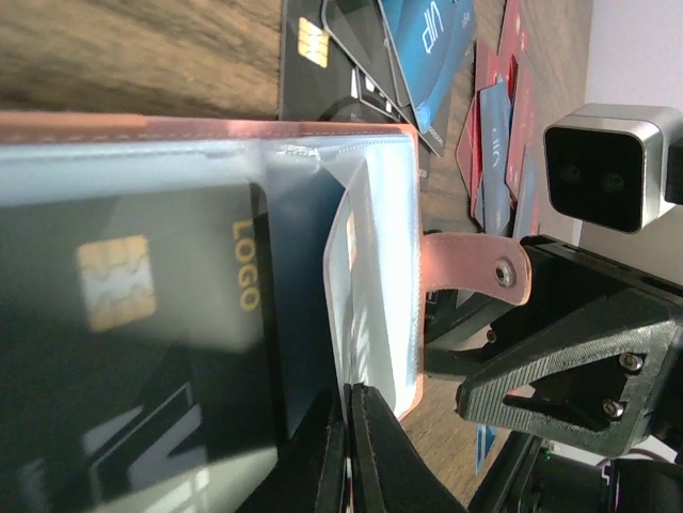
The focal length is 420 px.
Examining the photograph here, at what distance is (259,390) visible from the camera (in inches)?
3.64

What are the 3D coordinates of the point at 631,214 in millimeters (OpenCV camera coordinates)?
(107, -17, 155)

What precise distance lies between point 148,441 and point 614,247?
7.59 inches

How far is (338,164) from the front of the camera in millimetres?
102

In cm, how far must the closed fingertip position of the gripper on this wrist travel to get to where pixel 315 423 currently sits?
2.4

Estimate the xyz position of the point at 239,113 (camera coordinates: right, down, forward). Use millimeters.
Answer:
(-21, -29, 84)

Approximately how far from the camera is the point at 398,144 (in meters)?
0.121

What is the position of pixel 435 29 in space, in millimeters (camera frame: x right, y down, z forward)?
(33, -84, 152)

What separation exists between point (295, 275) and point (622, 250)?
0.157 m

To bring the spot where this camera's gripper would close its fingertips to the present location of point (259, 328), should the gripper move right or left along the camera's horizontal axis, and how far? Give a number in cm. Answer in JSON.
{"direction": "left", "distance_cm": 1.9}

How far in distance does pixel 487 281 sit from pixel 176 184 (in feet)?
0.353

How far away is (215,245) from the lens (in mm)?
78

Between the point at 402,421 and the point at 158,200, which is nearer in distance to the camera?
the point at 158,200

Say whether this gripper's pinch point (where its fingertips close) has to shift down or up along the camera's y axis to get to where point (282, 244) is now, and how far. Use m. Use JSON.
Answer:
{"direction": "up", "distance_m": 0.038}

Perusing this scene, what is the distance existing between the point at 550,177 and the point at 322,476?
16.5 centimetres

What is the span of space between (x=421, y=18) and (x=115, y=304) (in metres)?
0.132

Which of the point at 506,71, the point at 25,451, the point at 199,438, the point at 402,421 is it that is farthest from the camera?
the point at 506,71

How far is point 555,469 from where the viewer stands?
0.419 m

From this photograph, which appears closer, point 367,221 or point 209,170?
point 209,170

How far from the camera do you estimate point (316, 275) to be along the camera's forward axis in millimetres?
104

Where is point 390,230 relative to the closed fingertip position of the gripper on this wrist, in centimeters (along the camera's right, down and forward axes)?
(1.2, -4.3, 2.7)

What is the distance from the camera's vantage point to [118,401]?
0.066 metres

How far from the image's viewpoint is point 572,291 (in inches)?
7.11

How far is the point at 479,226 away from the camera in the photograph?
0.230 meters

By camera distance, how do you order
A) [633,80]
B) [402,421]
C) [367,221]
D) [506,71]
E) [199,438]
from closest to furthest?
[199,438] → [367,221] → [402,421] → [506,71] → [633,80]

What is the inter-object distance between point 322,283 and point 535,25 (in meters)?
0.303
